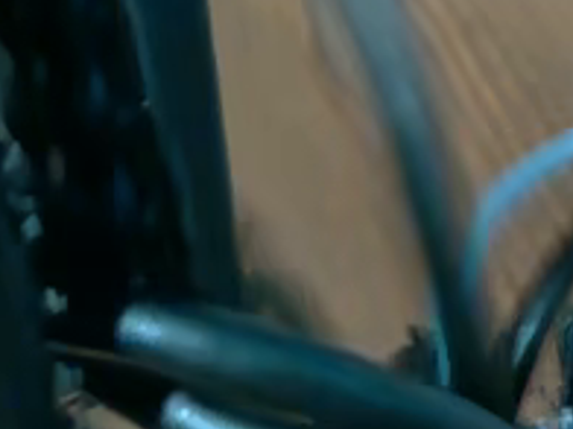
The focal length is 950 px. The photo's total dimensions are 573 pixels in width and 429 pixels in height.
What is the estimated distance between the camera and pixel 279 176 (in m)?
0.394

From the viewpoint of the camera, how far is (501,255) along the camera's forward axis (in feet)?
1.194

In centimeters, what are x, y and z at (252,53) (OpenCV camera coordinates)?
(-1.4, -7.2, 43.2)

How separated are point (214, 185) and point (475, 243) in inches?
12.30

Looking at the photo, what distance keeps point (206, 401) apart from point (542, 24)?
1.303 feet

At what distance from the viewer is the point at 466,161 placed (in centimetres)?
39.0

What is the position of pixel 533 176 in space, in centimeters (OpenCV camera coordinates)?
(10.2, -1.5, 38.3)

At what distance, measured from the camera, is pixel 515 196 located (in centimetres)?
37.8

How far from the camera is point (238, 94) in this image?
16.49 inches

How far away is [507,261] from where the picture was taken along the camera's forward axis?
36.2 centimetres

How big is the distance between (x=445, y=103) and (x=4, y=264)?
1.205 ft

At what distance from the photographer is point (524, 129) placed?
1.307 feet

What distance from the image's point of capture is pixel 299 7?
447 mm

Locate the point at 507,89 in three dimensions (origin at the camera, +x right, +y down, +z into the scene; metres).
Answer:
(0.098, -0.055, 0.412)

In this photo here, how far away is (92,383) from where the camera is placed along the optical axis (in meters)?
0.068

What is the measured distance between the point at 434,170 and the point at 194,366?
1.087 feet

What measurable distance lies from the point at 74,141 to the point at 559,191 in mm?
339
